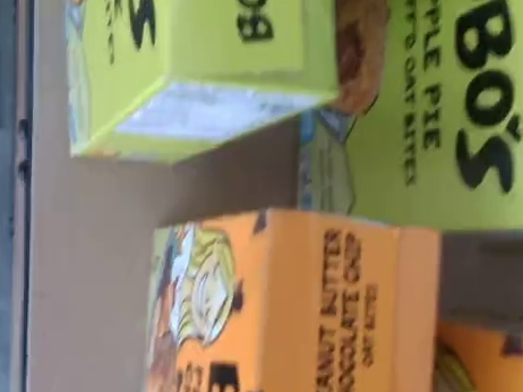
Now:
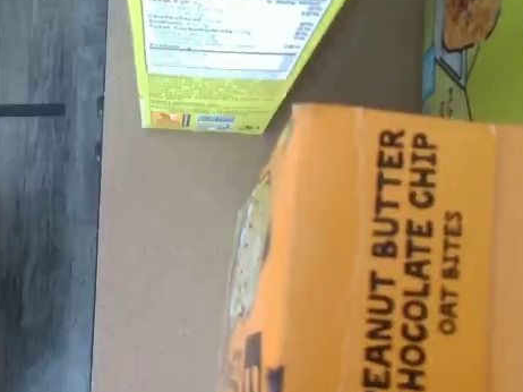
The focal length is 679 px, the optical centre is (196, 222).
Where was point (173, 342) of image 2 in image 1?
[99, 344]
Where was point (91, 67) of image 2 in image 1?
out of view
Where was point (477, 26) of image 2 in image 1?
[355, 101]
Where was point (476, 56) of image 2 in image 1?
[354, 123]
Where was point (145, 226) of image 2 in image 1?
[74, 243]
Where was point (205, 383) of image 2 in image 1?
[127, 377]
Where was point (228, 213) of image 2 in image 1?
[146, 232]
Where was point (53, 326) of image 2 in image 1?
out of view
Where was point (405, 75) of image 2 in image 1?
[287, 119]
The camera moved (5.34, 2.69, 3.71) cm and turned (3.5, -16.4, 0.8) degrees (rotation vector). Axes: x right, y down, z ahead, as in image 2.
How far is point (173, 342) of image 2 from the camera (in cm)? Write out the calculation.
In image 1: (99, 344)
Lens distortion: small
With the camera's turn undone = (99, 344) rotated by (-3.5, 16.4, -0.8) degrees = (297, 388)
Parallax in x = 297 - 173 = 124 px
Pixels from centre = 297 - 196 = 101 px
Depth = (focal length * move right - pixels from centre * move ahead) / parallax = (679 * 5.34 - 101 * 3.71) / 124 = (3625.86 - 374.71) / 124 = 3251.15 / 124 = 26.2 cm
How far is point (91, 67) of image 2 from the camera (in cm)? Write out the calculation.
In image 1: out of view, so can't triangulate
Depth: about 102.6 cm
